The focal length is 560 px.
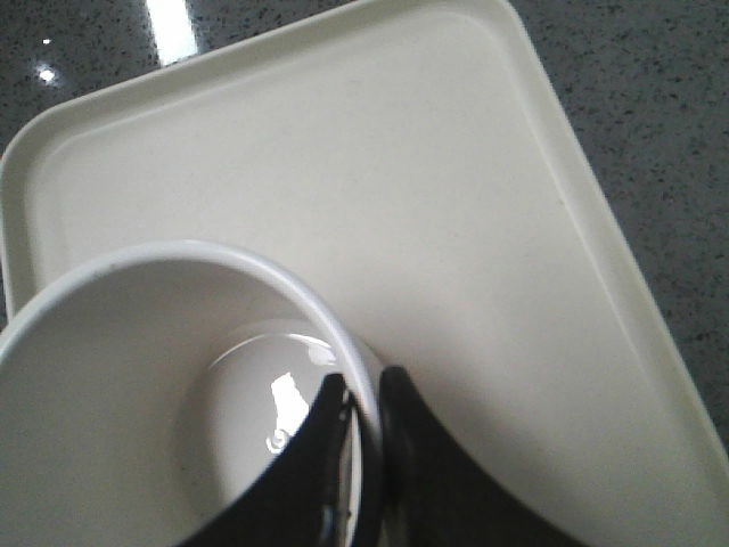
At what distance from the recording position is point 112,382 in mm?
154

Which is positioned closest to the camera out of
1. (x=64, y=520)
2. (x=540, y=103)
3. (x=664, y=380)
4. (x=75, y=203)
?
(x=64, y=520)

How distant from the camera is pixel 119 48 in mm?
260

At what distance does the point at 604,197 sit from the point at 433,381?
0.289 ft

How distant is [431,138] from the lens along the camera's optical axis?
0.738 feet

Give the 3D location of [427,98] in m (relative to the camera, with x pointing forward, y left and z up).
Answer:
(0.230, -0.027, 0.066)

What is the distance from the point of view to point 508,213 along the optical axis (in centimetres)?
21.2

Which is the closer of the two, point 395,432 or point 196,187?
point 395,432

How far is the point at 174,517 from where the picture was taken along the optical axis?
0.550ft

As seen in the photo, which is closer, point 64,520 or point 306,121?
point 64,520

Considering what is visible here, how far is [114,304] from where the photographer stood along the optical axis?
0.137 metres

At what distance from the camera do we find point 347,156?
22.8cm

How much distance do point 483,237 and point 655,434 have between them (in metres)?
0.087

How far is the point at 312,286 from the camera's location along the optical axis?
215mm

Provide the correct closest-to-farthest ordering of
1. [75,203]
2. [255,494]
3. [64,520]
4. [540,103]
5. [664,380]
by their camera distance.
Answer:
[255,494], [64,520], [664,380], [540,103], [75,203]

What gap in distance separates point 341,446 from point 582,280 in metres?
0.145

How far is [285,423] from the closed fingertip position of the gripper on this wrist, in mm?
73

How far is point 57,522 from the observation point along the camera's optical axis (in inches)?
5.24

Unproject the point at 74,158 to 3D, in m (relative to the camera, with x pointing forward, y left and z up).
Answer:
(0.245, 0.124, 0.044)

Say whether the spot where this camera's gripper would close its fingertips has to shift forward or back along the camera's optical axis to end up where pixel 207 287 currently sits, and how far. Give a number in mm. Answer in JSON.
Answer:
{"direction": "forward", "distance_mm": 27}

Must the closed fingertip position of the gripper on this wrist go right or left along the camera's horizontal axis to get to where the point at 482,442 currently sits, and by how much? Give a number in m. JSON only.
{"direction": "right", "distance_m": 0.039}

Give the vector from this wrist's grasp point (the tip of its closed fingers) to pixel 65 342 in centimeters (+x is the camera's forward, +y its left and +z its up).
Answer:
(1.8, 7.3, 1.2)

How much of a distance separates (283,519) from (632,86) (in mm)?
218

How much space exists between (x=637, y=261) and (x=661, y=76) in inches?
3.01

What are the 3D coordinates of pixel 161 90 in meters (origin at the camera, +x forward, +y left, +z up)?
(0.241, 0.085, 0.072)

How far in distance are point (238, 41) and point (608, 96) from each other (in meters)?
0.158
